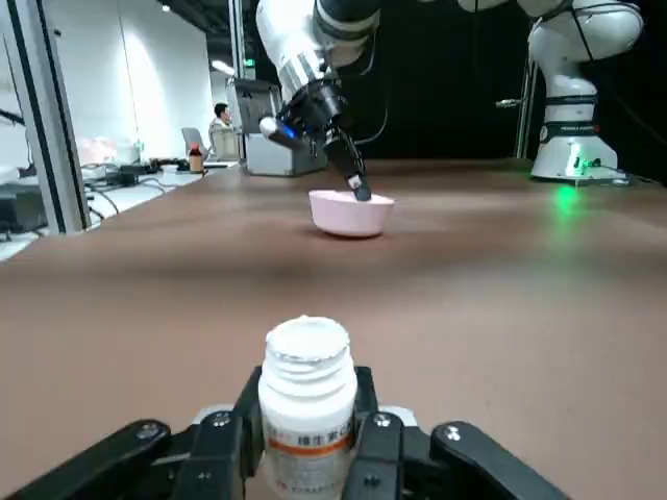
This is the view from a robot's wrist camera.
(1) Which of the bowl seen at x=352, y=213 and the spot at x=472, y=333 is at the greater distance from the camera?
Solution: the bowl seen at x=352, y=213
(2) i need the depth for the vitamin box seen at x=309, y=406
(in cm)
Solution: 12.3 cm
(3) what is distance of the spot at x=304, y=372 to the camera
(in cm)
Solution: 12.2 cm
(4) Range to the spot at x=368, y=302 in cm?
Solution: 36.1 cm
(5) Tell me if the spot at x=273, y=444 is nearer to the camera than 24 cm. Return a boolean.
Solution: true
